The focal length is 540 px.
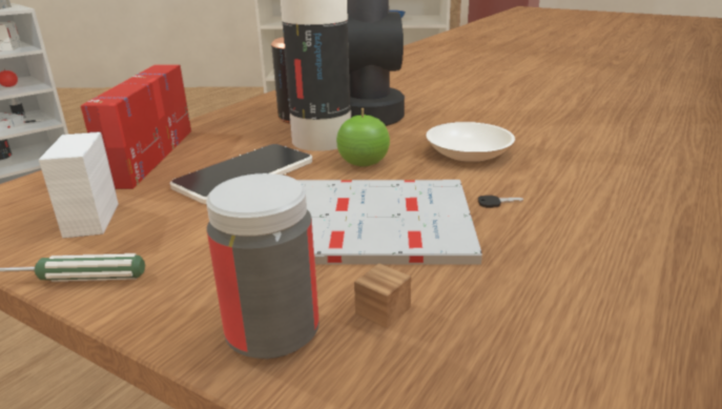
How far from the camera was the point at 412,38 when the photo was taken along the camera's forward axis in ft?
8.135

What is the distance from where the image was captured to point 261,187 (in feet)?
1.068

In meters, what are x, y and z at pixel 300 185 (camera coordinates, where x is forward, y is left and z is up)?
(0.327, 0.036, 0.011)

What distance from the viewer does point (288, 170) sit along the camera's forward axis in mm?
608

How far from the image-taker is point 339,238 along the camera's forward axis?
459 millimetres

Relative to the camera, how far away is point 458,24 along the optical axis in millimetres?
2510

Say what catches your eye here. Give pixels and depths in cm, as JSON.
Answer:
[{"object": "book", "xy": [391, 222], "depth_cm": 48.1}, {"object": "screwdriver", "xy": [85, 267], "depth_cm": 42.0}, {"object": "box", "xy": [80, 184], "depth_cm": 47.1}, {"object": "key", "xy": [495, 201], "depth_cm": 52.7}]

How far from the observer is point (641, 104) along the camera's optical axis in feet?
2.696

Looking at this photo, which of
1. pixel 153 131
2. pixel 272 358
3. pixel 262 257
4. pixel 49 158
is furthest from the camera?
pixel 153 131

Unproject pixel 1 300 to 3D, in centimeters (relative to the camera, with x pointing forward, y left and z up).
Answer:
(43.5, 27.9, -7.4)

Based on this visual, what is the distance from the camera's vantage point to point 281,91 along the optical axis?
74.9cm

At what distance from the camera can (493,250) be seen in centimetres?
45.2

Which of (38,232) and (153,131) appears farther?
(153,131)

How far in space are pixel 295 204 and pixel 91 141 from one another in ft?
0.915

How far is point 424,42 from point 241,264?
1.125 metres

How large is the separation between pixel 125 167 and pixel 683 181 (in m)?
0.588

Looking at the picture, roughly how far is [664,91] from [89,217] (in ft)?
2.849

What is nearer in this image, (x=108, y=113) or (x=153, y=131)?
(x=108, y=113)
